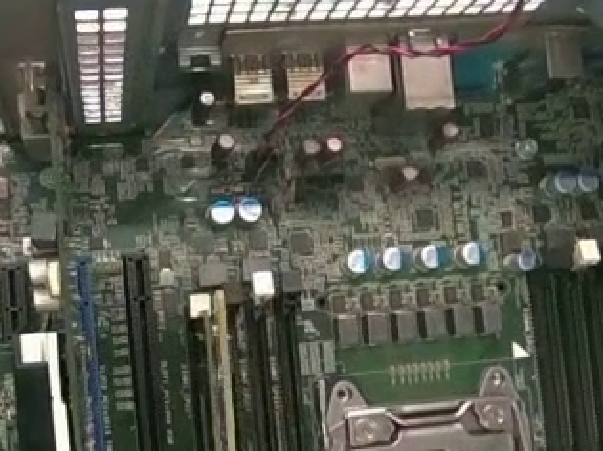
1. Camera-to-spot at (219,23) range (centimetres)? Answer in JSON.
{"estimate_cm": 23.3}
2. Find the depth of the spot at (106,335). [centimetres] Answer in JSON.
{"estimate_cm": 24.5}
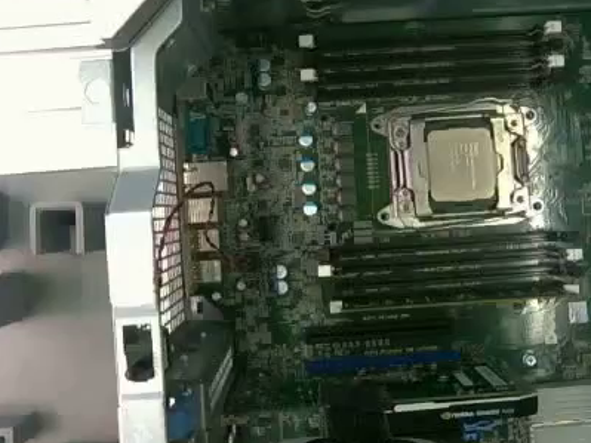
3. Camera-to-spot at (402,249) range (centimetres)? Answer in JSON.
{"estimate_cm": 35.6}
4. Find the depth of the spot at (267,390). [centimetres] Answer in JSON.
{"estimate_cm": 35.9}
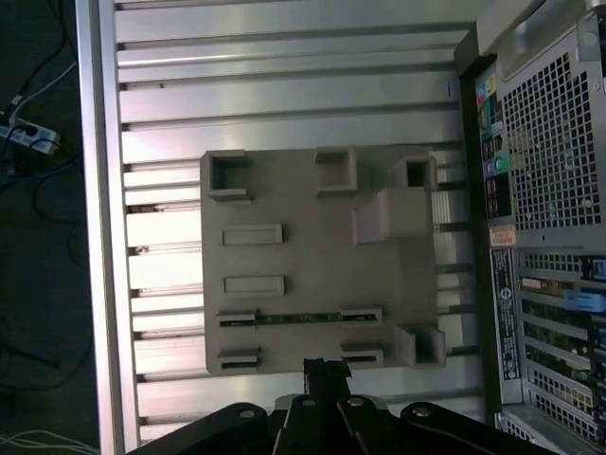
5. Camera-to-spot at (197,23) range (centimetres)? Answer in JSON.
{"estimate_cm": 36.2}
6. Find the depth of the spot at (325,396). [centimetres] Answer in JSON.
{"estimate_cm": 11.2}
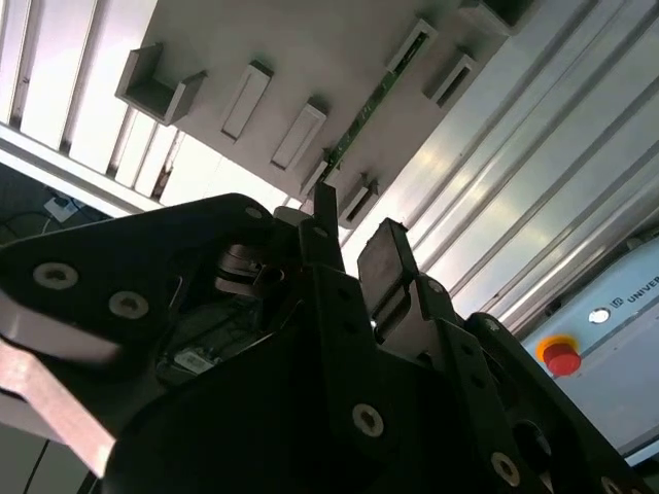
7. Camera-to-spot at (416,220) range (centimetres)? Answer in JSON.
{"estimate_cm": 35.3}
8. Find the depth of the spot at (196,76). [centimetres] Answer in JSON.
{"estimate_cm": 27.9}
